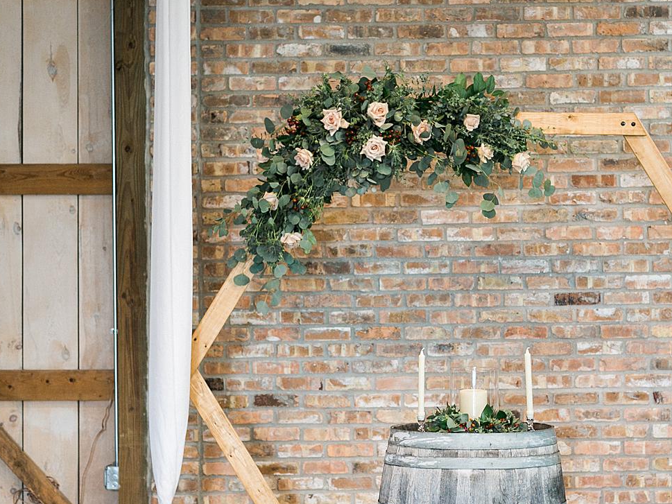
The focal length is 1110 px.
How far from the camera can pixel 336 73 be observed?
445 centimetres

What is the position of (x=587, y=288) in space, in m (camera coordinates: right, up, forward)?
(1.02, -0.15, 4.42)

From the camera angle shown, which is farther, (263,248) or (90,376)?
(90,376)

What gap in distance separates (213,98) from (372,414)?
1447 mm

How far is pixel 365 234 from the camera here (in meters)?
4.51

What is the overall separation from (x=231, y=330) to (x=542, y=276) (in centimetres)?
128

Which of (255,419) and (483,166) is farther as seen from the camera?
(255,419)

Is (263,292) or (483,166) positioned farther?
(263,292)

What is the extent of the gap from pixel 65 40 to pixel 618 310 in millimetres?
2588

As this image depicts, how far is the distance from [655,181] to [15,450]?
111 inches

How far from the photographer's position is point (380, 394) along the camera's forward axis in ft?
14.7

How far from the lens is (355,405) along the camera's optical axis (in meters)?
4.50

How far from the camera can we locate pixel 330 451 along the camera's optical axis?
14.8 ft

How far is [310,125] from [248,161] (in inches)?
31.8

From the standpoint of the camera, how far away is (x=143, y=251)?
4.56m

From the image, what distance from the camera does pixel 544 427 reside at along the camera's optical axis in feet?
11.9

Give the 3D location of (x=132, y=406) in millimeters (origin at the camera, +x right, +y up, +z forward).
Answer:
(-809, -620, 4503)

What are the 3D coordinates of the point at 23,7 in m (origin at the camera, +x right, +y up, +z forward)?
(-1.32, 1.04, 4.89)

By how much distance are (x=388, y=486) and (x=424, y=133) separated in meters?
1.18

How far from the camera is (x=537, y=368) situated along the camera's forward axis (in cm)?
442

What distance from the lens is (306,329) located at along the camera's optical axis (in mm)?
4537
